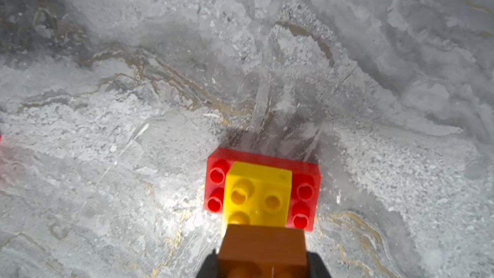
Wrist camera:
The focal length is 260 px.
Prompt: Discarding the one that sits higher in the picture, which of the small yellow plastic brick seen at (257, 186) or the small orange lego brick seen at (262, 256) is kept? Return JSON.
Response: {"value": "the small orange lego brick"}

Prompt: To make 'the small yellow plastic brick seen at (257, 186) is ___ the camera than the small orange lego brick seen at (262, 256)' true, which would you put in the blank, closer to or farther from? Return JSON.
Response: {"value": "farther from"}

